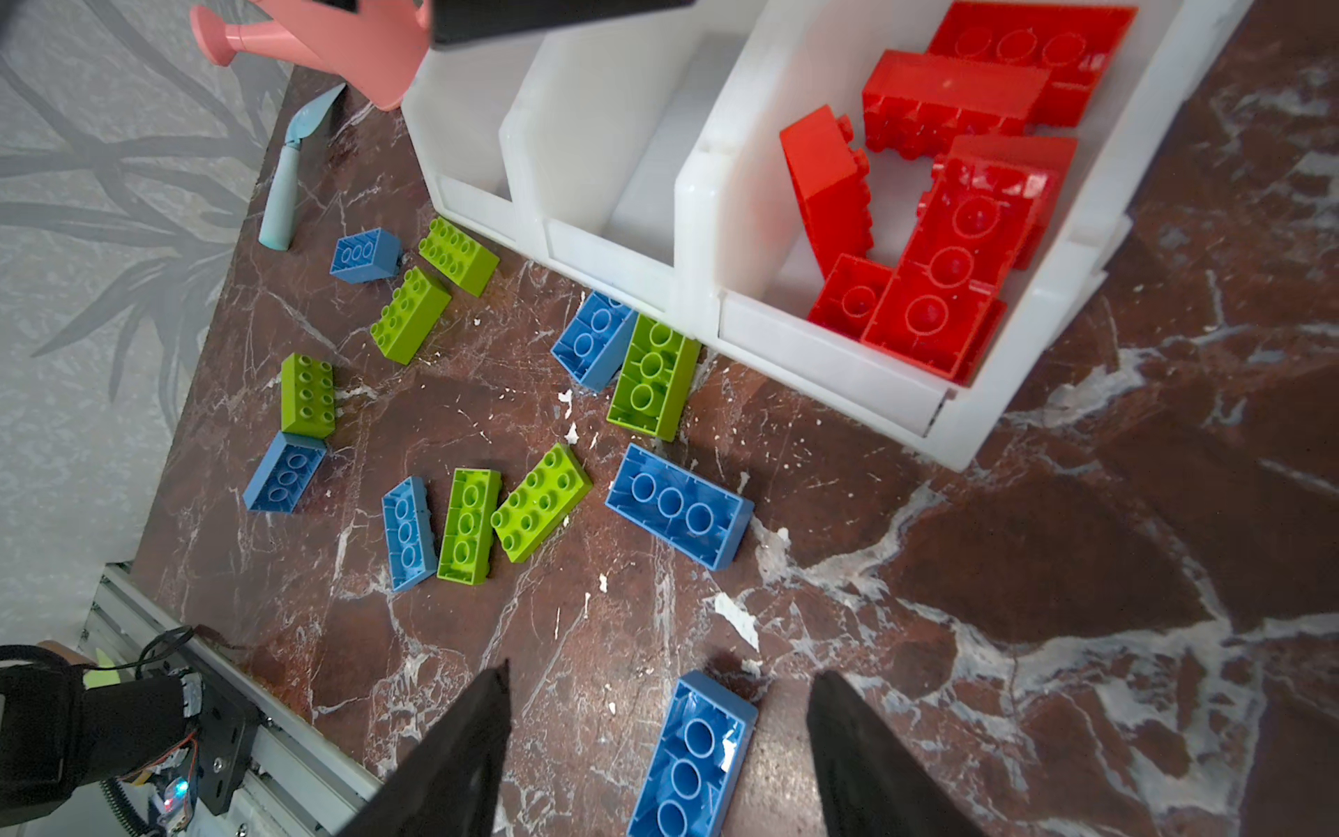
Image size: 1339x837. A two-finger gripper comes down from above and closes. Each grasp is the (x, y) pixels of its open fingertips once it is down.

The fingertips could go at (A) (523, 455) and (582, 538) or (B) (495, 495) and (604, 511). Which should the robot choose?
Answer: A

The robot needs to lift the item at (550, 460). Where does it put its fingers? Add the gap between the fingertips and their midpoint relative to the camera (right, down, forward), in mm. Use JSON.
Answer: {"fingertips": [[524, 467], [564, 541]], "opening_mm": 53, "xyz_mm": [-63, 45, 277]}

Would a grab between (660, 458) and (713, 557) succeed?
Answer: No

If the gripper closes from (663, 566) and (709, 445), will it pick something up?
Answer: Yes

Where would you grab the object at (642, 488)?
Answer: [[664, 558], [708, 451]]

